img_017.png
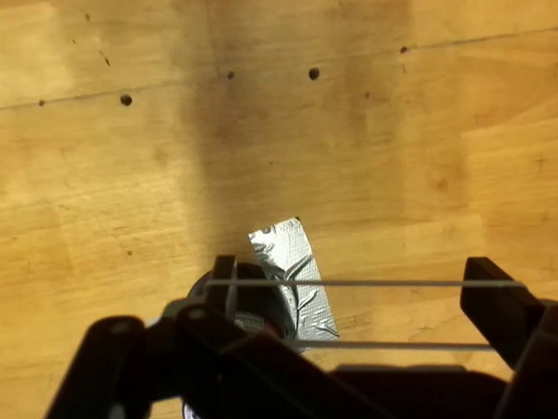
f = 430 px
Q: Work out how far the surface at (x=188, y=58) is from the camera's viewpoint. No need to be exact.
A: That's 348 mm.
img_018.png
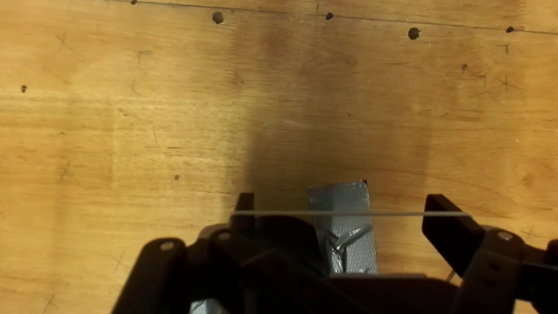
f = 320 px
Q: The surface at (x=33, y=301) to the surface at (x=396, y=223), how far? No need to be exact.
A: Close to 310 mm.
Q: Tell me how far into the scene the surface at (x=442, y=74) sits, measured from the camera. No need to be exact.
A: 258 mm.
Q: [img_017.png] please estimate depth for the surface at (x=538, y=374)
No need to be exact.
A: Around 86 mm.
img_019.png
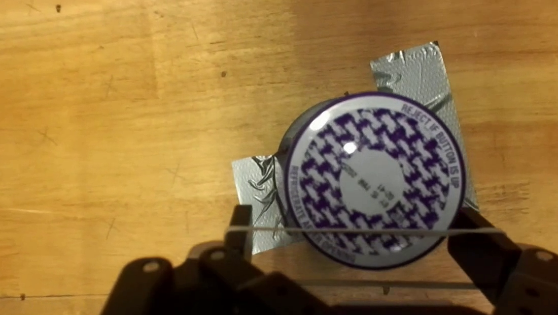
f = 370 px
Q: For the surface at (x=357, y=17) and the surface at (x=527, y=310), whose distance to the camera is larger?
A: the surface at (x=357, y=17)
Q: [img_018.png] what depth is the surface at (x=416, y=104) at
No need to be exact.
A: Roughly 259 mm from the viewpoint.
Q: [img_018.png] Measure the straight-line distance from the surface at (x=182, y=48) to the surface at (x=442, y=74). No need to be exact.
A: approx 210 mm
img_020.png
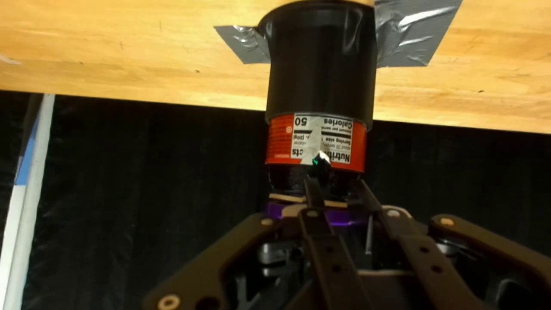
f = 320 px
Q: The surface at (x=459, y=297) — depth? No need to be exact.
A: Estimated at 75 mm.
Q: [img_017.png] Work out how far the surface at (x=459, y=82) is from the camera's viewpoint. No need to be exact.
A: Roughly 368 mm from the viewpoint.
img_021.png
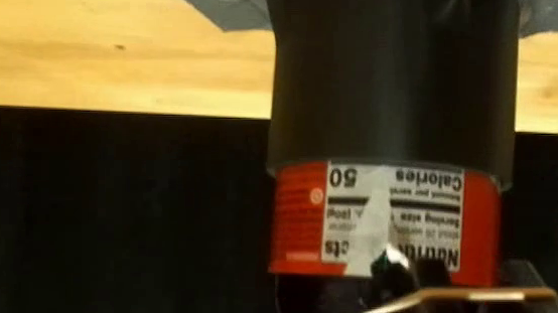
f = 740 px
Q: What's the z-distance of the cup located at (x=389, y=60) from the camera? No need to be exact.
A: The cup located at (x=389, y=60) sits about 209 mm away.
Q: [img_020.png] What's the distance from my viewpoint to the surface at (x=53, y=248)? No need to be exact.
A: Depth: 791 mm.
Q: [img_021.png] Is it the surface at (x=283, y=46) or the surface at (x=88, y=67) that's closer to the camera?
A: The surface at (x=283, y=46).
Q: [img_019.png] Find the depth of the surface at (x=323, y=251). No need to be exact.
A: Its depth is about 138 mm.
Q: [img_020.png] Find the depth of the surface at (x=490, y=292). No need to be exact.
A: Somewhere near 103 mm.
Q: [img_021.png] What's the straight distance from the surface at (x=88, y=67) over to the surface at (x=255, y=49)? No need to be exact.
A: Roughly 110 mm in a straight line.
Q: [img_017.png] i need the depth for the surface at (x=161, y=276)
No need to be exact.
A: That's 385 mm.
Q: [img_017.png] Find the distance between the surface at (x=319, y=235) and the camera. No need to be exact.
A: The camera is 388 mm from the surface at (x=319, y=235).
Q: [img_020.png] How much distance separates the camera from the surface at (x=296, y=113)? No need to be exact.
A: Roughly 208 mm.
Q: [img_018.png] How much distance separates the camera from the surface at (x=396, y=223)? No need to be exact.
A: About 264 mm.
